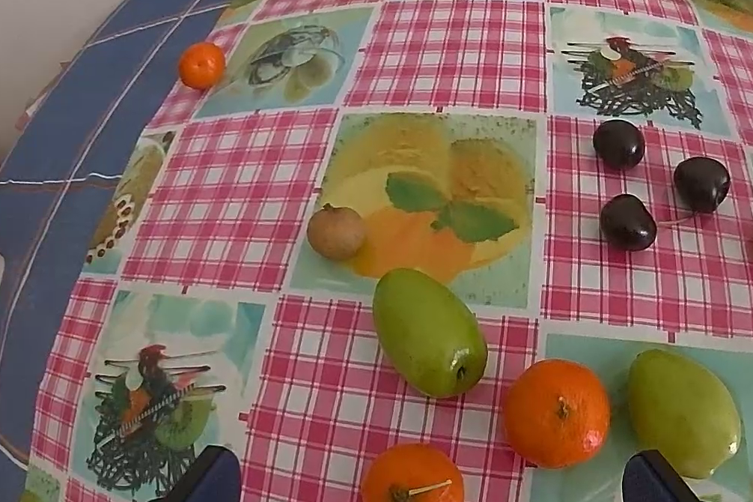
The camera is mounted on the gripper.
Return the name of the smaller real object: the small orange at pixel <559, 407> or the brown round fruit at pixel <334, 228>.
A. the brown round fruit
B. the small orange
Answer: A
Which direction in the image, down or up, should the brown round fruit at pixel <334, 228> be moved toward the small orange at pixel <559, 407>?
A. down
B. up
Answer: A
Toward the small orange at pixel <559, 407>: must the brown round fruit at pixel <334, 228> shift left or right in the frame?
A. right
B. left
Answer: A
